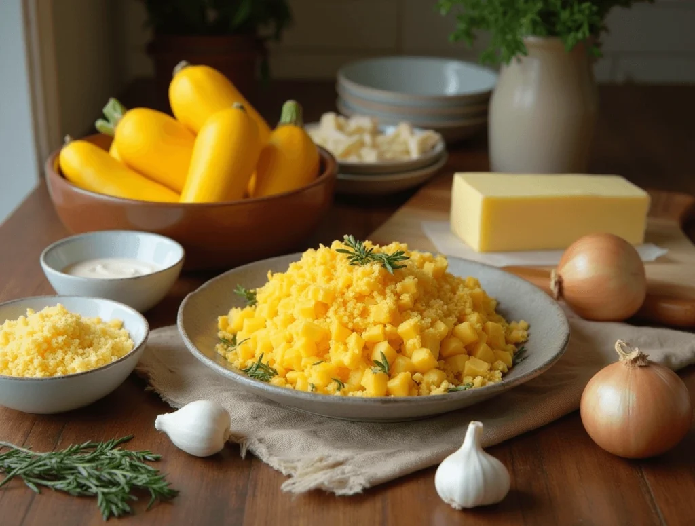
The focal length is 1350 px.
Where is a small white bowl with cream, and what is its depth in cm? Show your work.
Location: (114, 266)
Endpoints: (41, 263), (180, 269)
Apparent span = sqrt((180 - 41)^2 + (269 - 263)^2) = 139 px
Actual span: about 12.1 cm
Distance from the camera = focal length * actual span / apparent span = 1350 * 12.1 / 139 = 117.5 cm
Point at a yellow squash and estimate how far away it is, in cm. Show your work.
Location: (108, 174)
Endpoints: (60, 154), (176, 201)
Apparent span = sqrt((176 - 60)^2 + (201 - 154)^2) = 125 px
Actual span: about 11.7 cm
Distance from the camera = focal length * actual span / apparent span = 1350 * 11.7 / 125 = 126.4 cm
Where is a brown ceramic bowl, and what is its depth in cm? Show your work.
Location: (203, 220)
Endpoints: (55, 208), (318, 222)
Apparent span = sqrt((318 - 55)^2 + (222 - 208)^2) = 263 px
Actual span: about 23.9 cm
Distance from the camera = focal length * actual span / apparent span = 1350 * 23.9 / 263 = 122.7 cm
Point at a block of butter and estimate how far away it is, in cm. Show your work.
Location: (544, 210)
Endpoints: (451, 211), (648, 207)
Apparent span = sqrt((648 - 451)^2 + (211 - 207)^2) = 197 px
Actual span: about 19.3 cm
Distance from the camera = focal length * actual span / apparent span = 1350 * 19.3 / 197 = 132.3 cm
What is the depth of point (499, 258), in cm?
130.0
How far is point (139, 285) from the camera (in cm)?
113.1
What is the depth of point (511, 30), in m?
1.369
